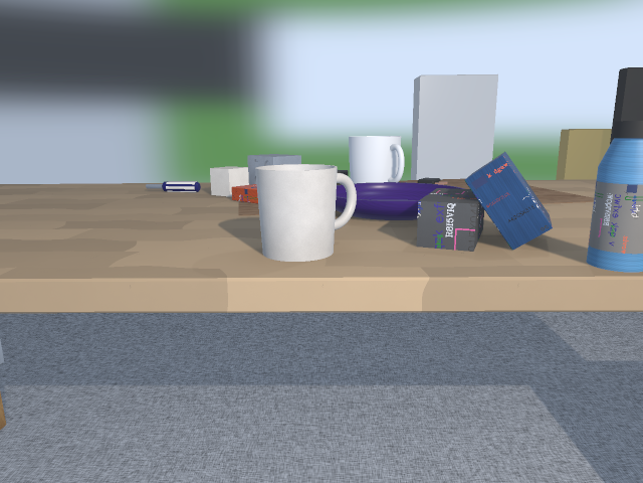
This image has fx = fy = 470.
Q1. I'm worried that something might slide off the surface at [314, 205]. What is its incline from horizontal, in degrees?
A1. 87

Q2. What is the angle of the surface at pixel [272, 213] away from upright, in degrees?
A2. 3

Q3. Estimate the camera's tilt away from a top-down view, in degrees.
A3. 77

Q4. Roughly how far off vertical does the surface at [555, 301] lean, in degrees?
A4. 0

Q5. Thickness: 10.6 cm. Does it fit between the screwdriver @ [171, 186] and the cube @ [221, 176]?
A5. no

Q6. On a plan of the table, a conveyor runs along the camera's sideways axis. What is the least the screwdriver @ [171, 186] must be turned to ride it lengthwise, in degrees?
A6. 11

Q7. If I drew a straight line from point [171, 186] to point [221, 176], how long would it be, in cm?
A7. 12.6

